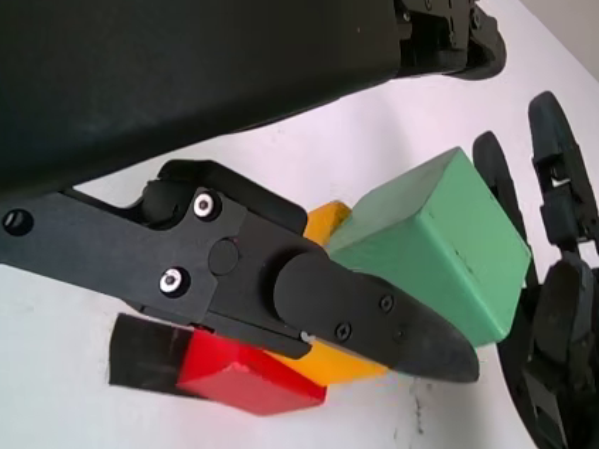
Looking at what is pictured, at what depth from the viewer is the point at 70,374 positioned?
0.210 meters

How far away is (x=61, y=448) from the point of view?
0.201 meters

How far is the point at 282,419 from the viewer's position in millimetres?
265

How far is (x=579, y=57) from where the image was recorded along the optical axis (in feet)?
2.708

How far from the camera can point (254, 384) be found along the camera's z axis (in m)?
0.224

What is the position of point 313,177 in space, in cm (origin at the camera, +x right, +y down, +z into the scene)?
(0.9, -2.7, 32.5)

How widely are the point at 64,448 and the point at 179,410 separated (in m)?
0.045

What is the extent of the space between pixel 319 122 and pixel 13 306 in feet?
0.665

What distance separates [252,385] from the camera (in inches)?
8.88

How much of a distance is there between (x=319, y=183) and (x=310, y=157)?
16mm

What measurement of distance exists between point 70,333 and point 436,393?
0.227 metres

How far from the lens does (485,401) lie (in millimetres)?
382

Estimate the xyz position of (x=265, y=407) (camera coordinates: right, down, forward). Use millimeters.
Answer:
(-14, 78, 245)

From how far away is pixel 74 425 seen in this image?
0.206m

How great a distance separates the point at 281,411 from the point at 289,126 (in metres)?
0.160

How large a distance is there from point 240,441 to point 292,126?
17.3cm

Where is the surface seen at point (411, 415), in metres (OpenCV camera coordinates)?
(0.066, 0.112, 0.326)

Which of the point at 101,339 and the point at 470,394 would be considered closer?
the point at 101,339

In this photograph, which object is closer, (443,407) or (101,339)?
(101,339)

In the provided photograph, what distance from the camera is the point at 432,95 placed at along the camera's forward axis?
0.460 metres
